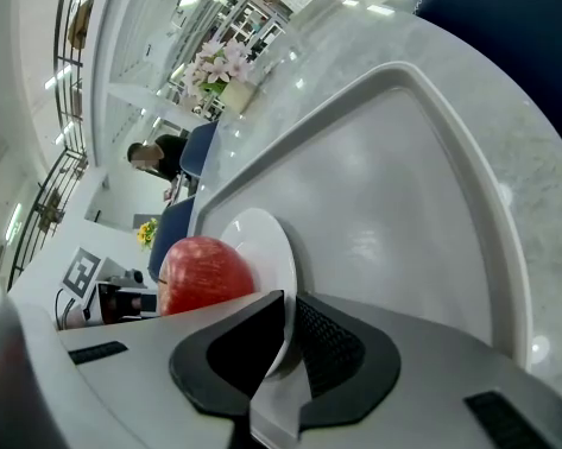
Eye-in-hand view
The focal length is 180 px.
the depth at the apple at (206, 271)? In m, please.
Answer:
0.133 m
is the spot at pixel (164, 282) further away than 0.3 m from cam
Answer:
nope
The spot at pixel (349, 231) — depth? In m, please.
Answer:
0.106 m
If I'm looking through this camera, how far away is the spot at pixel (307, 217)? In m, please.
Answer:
0.139 m
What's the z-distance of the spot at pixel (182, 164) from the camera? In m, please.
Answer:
0.731 m
